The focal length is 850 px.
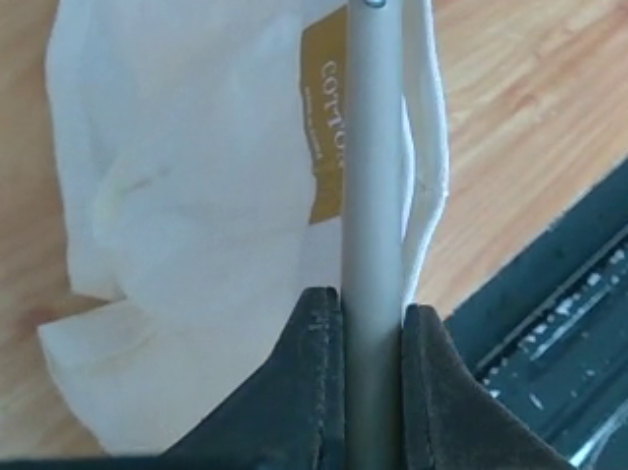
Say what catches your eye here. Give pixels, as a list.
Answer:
- cream-beige underwear [188, 138]
- grey hanger [378, 118]

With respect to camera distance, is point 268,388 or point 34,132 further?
point 34,132

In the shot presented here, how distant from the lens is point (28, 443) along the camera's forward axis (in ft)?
1.158

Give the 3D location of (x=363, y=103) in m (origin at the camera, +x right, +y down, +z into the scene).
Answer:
(0.008, -0.021, 0.134)

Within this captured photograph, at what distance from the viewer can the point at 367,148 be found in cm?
13.3

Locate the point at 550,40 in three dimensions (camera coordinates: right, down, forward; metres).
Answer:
(0.127, -0.104, 0.442)

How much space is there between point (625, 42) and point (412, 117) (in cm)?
34.9

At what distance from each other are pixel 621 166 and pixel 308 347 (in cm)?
38.2

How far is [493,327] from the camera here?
42.4cm

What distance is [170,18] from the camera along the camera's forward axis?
1.187 feet

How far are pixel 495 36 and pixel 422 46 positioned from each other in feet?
0.978

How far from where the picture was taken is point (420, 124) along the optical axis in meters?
0.154

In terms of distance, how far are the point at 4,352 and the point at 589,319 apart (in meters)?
0.279

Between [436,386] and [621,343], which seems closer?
[436,386]

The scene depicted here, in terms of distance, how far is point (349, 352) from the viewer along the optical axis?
112 mm

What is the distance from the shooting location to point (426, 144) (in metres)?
0.154

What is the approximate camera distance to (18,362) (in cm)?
36.0

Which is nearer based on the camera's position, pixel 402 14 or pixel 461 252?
pixel 402 14
